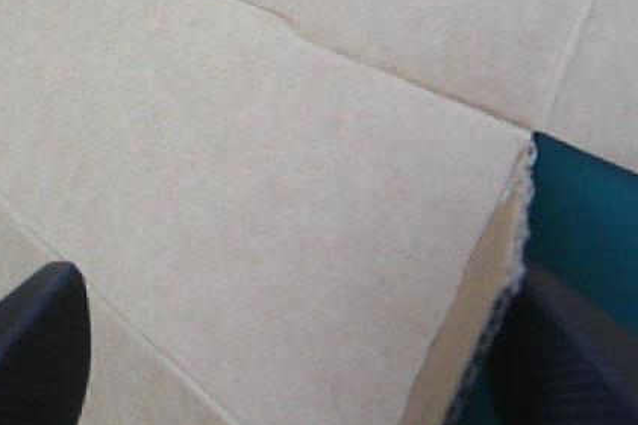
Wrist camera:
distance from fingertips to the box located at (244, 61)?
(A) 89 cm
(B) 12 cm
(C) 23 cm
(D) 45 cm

B

